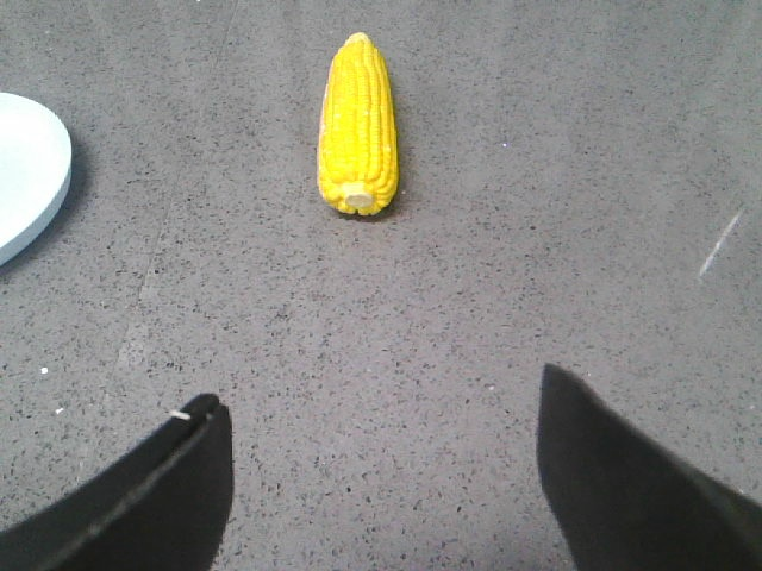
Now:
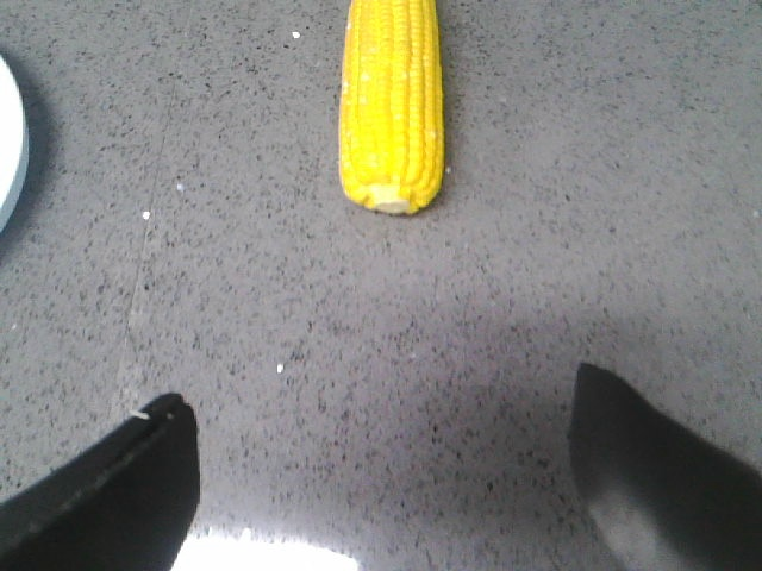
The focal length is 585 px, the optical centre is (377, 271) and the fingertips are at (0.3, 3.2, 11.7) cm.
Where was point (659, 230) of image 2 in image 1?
[569, 226]
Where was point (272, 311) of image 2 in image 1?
[261, 285]
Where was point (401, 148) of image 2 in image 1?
[365, 153]
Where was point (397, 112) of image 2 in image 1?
[361, 133]
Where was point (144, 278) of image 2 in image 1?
[155, 265]
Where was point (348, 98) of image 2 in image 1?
[324, 131]
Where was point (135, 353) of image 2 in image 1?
[143, 316]
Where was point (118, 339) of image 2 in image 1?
[130, 307]
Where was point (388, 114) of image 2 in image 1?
[355, 135]
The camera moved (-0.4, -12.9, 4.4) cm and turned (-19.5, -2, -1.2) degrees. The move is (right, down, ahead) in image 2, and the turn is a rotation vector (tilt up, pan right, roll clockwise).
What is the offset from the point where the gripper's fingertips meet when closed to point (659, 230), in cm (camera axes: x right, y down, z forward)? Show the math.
In image 1: (569, 226)
Lens distortion: small
With the camera's turn undone = (569, 226) rotated by (19.5, 2, 1.2) degrees = (614, 15)
Parallax in y = 15 − 230 = -215 px
Pixels from centre = 15 − 271 = -256 px
Depth = (focal length × move down − pixels from centre × move ahead) / parallax = (585 × (-12.9) − (-256) × 4.4) / (-215) = (-7546.5 − (-1126.4)) / (-215) = -6420.1 / (-215) = 29.9 cm
Right of the camera = (x − centre x) × depth / focal length = (659 − 377) × 29.9 / 585 = 14.4 cm
Down from the camera = (y − centre y) × depth / focal length = (230 − 271) × 29.9 / 585 = -2.1 cm
Offset = (right, down, depth) − fingertips = (14.4, -2.1, 29.9) − (0.3, 3.2, 11.7) = (14.1, -5.3, 18.2) cm
Between the fingers? no
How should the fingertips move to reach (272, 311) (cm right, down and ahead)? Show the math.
In image 1: (261, 285)
Lens distortion: small
With the camera's turn undone = (261, 285) rotated by (19.5, 2, 1.2) degrees = (279, 78)
Parallax in y = 78 − 311 = -233 px
Pixels from centre = 78 − 271 = -193 px
Depth = (focal length × move down − pixels from centre × move ahead) / parallax = (585 × (-12.9) − (-193) × 4.4) / (-233) = (-7546.5 − (-849.2)) / (-233) = -6697.3 / (-233) = 28.7 cm
Right of the camera = (x − centre x) × depth / focal length = (272 − 377) × 28.7 / 585 = -5.2 cm
Down from the camera = (y − centre y) × depth / focal length = (311 − 271) × 28.7 / 585 = 2.0 cm
Offset = (right, down, depth) − fingertips = (-5.2, 2.0, 28.7) − (0.3, 3.2, 11.7) = (-5.5, -1.2, 17.0) cm
Between the fingers? no
